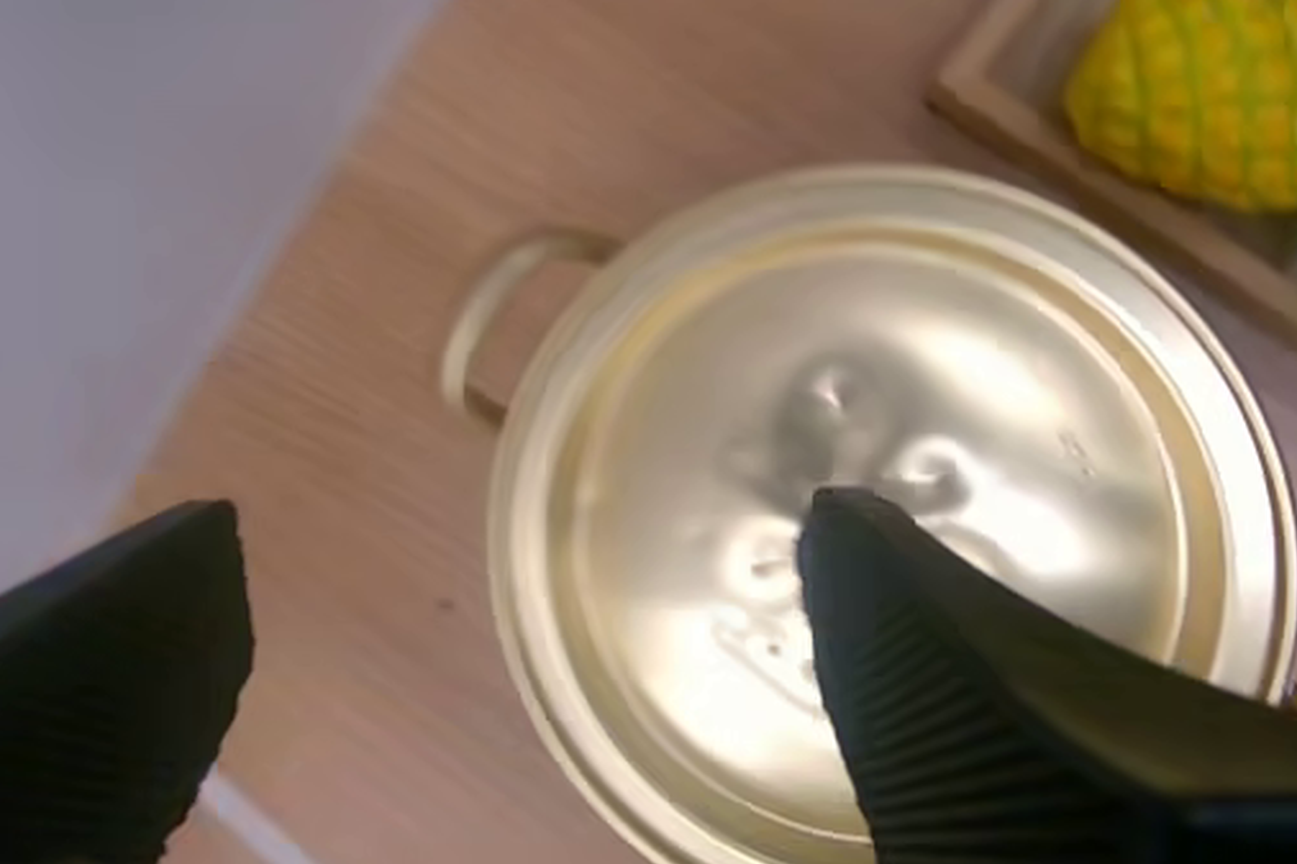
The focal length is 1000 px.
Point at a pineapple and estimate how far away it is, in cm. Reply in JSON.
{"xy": [1247, 85], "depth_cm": 21.4}
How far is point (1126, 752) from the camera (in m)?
0.056
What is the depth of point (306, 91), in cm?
29.4
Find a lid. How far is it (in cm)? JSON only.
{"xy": [926, 337], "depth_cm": 22.1}
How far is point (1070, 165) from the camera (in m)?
0.259
